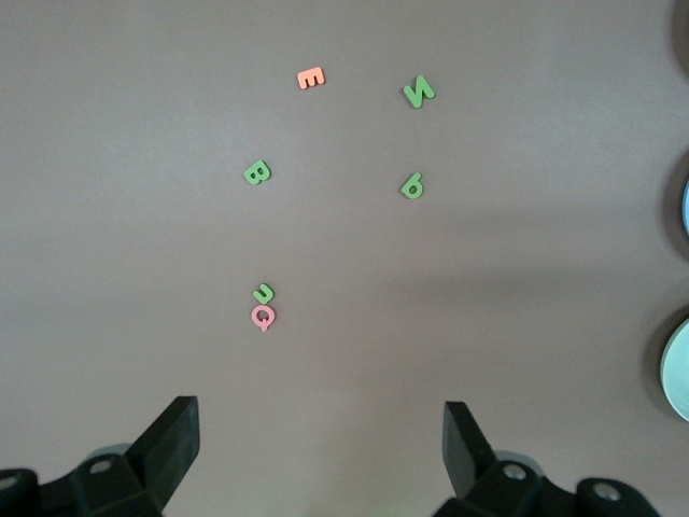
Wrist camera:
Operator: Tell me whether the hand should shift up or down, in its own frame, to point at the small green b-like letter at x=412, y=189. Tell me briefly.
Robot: It's up in the gripper's frame.
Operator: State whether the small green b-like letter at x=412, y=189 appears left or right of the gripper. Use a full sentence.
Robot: Horizontally, the small green b-like letter at x=412, y=189 is offset from the gripper to the right.
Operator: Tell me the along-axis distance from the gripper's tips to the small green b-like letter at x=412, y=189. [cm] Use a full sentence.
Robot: Moving straight along its axis, the tool tip reaches the level of the small green b-like letter at x=412, y=189 after 41.3 cm.
